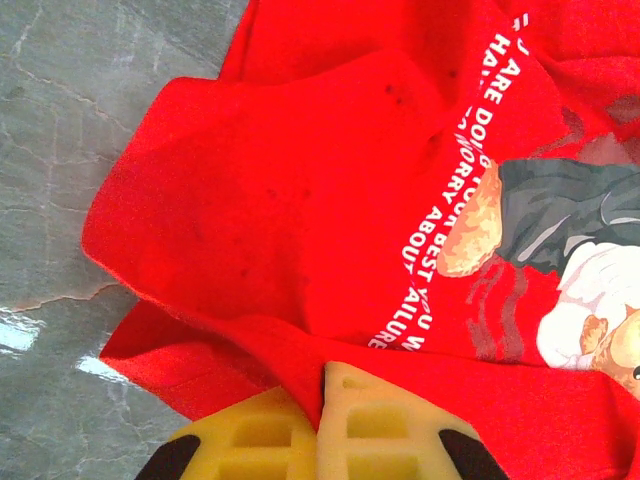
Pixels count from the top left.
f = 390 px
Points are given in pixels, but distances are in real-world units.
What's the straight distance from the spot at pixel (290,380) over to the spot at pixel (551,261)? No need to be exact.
Measured point to point, the spot at pixel (290,380) and the spot at pixel (551,261) are 20 cm apart.
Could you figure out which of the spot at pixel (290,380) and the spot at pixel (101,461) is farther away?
Between the spot at pixel (290,380) and the spot at pixel (101,461), the more distant from the lens is the spot at pixel (101,461).
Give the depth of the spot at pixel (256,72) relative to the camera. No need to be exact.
The spot at pixel (256,72) is at a depth of 15 cm.
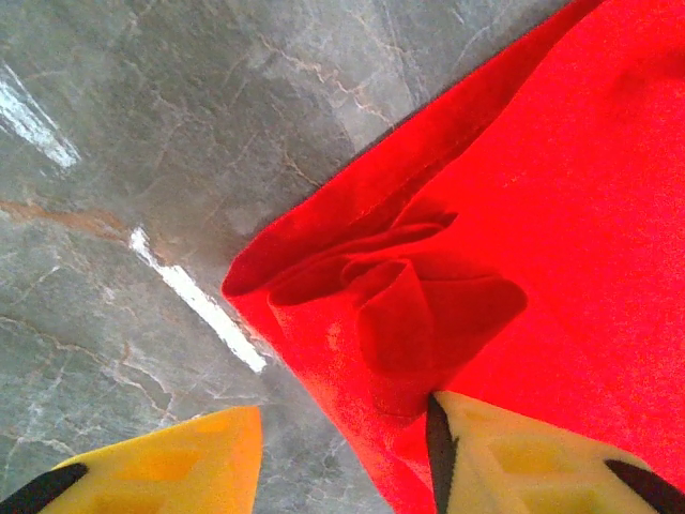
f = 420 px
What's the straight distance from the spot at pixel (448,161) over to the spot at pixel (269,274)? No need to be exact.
Measured point to point, the spot at pixel (448,161) and the spot at pixel (269,274) are 6 cm apart.
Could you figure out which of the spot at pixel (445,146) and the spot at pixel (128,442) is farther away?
Between the spot at pixel (445,146) and the spot at pixel (128,442), the more distant from the lens is the spot at pixel (445,146).
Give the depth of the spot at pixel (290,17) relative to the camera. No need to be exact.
The spot at pixel (290,17) is at a depth of 9 cm.
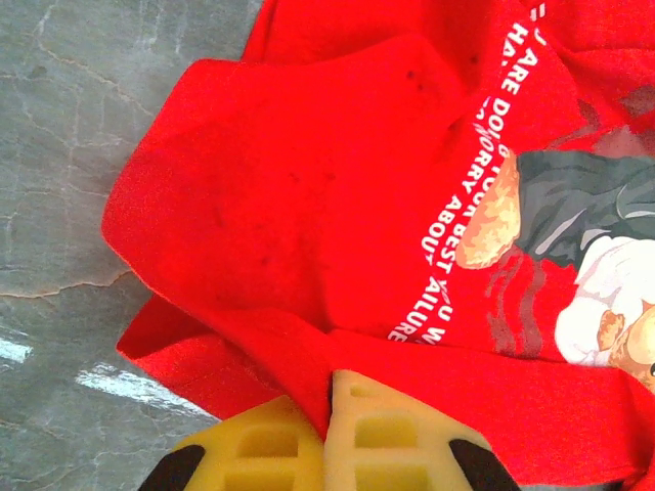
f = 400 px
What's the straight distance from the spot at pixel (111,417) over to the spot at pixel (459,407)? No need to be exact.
Measured point to point, the spot at pixel (111,417) and the spot at pixel (459,407) are 15 cm apart.
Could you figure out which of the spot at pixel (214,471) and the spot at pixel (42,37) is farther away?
Between the spot at pixel (214,471) and the spot at pixel (42,37), the more distant from the lens is the spot at pixel (42,37).
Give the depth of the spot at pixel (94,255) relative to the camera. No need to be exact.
The spot at pixel (94,255) is at a depth of 14 cm.
